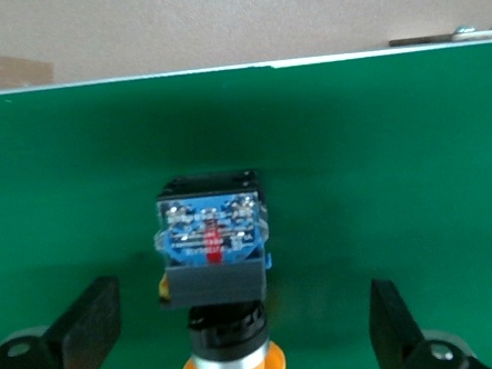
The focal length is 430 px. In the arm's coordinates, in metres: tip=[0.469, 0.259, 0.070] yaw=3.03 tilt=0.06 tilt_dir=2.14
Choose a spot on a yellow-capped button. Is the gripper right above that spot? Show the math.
Yellow-capped button: at (214, 271)
Spot straight below the gripper: (248, 290)
Offset right in the picture ≈ -0.009 m
Offset up in the picture ≈ 0.020 m
Picture right, in the arm's axes = (cos(yaw), sin(yaw)) = (cos(3.03), sin(3.03)) = (-0.994, 0.111)
Picture up, in the arm's axes = (-sin(yaw), cos(yaw)) = (-0.111, -0.994)
Move = offset right · picture right + offset up · picture up = -0.009 · (-0.994, 0.111) + 0.020 · (-0.111, -0.994) = (0.007, -0.021) m
New position = tip + move = (0.469, 0.259) + (0.007, -0.021) = (0.476, 0.238) m
Length of the move = √(0.007² + (-0.021)²) = 0.022 m
Lined up (within 0.02 m)? 0.022 ≥ 0.02, so no
